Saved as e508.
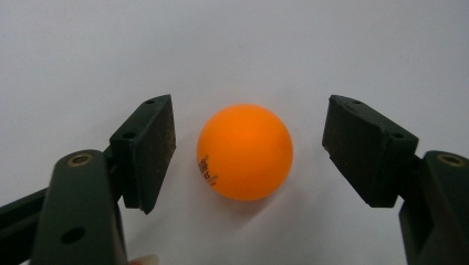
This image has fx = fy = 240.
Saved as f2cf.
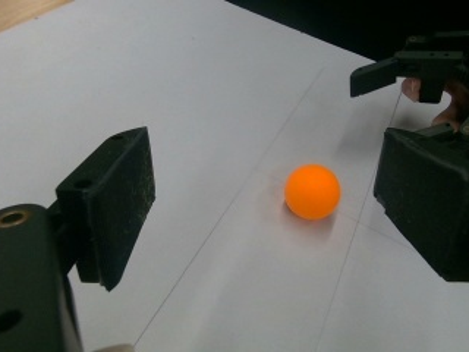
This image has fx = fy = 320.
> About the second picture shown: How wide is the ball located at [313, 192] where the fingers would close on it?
about 3.9 cm
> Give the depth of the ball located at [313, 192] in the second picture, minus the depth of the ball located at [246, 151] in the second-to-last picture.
13.3 cm
